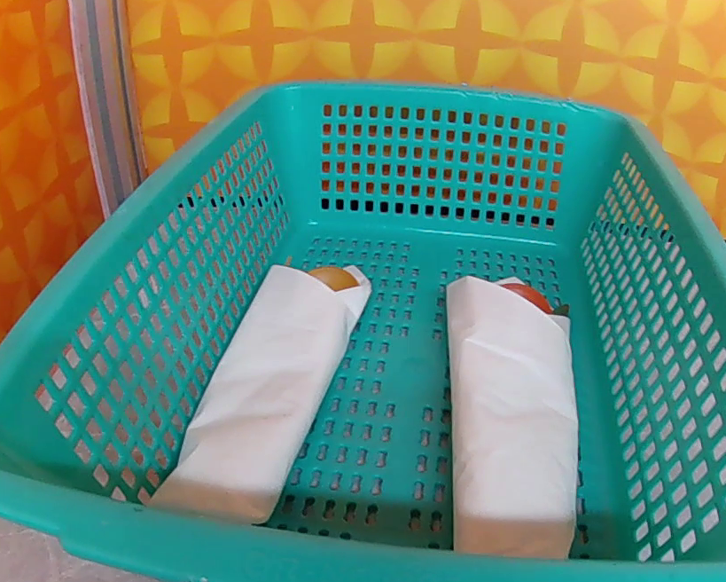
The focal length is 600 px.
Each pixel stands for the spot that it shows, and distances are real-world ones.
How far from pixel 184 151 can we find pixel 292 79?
0.561 ft

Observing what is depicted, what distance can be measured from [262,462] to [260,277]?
0.16m

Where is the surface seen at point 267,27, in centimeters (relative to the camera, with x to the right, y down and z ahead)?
(-7.4, -20.2, 41.5)

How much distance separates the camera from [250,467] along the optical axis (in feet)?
0.73

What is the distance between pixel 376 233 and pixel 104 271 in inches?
9.28

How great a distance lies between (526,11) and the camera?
15.12 inches

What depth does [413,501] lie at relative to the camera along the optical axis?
0.786 feet

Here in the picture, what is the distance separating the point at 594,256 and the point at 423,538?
8.51 inches

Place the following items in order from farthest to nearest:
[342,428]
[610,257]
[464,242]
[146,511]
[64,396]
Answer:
[464,242]
[610,257]
[342,428]
[64,396]
[146,511]

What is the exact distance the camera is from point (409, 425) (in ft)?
0.91

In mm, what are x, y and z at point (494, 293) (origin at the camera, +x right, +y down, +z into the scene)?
(68, 1, 303)

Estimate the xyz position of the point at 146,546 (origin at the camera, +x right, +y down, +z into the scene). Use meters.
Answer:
(-0.048, 0.054, 0.115)

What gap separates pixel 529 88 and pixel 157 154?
310mm

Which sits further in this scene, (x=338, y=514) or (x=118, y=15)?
(x=118, y=15)

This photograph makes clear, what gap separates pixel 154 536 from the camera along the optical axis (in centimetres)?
11.6

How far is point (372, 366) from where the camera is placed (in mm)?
310

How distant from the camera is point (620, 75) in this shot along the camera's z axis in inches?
15.64

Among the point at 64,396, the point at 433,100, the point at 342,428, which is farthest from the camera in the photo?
the point at 433,100

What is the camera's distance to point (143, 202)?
252 mm

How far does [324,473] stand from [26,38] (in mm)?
355

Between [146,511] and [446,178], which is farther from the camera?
[446,178]

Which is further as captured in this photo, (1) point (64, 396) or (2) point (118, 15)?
(2) point (118, 15)

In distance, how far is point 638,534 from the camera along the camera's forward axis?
204 millimetres
